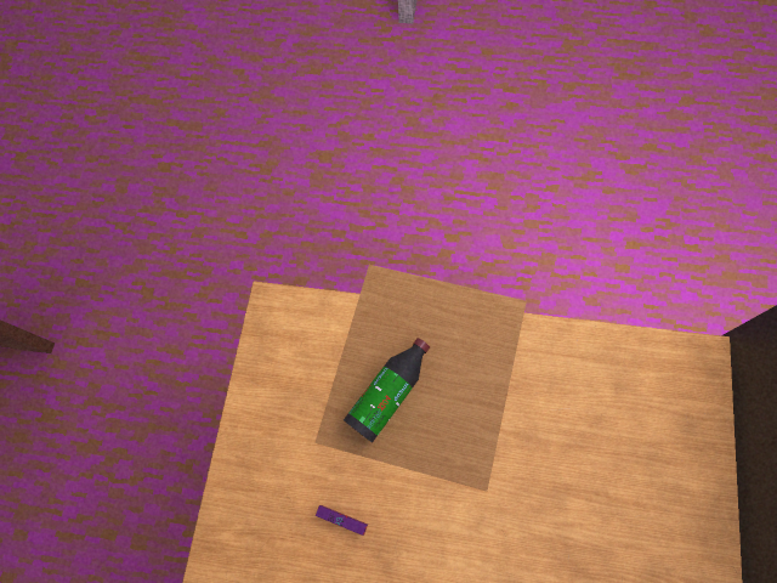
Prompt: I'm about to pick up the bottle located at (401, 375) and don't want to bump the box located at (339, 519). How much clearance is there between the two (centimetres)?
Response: 13

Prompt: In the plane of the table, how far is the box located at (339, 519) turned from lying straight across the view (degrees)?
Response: 21

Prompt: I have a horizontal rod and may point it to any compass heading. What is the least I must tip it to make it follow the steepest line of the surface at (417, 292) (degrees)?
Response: 0

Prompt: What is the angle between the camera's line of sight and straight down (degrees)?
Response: 20

